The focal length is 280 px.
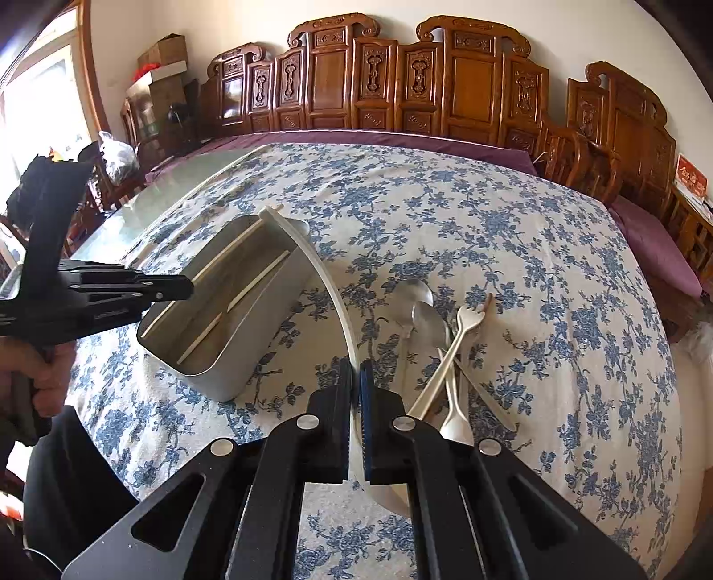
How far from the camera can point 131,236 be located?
1.511 ft

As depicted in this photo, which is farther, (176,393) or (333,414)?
(176,393)

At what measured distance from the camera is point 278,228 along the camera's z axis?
1.057 feet

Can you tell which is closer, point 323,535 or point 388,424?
point 388,424

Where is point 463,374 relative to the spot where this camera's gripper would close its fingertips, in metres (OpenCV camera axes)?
(0.093, 0.028, 0.090)

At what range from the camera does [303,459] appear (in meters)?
0.07

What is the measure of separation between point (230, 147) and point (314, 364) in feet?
4.75

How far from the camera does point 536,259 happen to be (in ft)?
1.03

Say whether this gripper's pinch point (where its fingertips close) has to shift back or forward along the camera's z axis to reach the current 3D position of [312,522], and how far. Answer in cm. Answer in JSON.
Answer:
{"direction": "forward", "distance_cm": 2.1}

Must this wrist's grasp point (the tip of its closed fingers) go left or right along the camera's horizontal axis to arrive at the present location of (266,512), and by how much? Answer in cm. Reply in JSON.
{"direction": "left", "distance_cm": 2.1}

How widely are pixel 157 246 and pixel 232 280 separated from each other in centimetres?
24.0

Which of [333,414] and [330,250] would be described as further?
[330,250]

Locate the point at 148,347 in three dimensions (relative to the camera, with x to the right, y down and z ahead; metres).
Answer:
(-0.210, 0.047, 0.219)

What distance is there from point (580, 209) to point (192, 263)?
70.3 cm

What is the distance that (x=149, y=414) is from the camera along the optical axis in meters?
0.20

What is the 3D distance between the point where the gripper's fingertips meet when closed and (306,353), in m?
0.13

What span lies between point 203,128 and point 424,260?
2.05 metres

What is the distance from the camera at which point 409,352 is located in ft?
0.80

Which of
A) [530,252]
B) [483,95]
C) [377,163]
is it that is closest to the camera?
[530,252]

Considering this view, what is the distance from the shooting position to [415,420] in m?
0.08

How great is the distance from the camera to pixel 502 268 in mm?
307

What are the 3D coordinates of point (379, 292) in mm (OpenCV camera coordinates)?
(27, -10, 293)

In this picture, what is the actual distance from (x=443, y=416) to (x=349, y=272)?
0.618 feet

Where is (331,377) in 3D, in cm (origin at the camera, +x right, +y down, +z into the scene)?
(-2.0, 6.7, 23.3)

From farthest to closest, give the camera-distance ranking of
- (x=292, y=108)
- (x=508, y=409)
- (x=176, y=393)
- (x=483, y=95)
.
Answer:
(x=292, y=108) > (x=483, y=95) > (x=176, y=393) > (x=508, y=409)

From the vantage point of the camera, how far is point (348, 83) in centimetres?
103.9

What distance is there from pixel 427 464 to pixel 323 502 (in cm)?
15.1
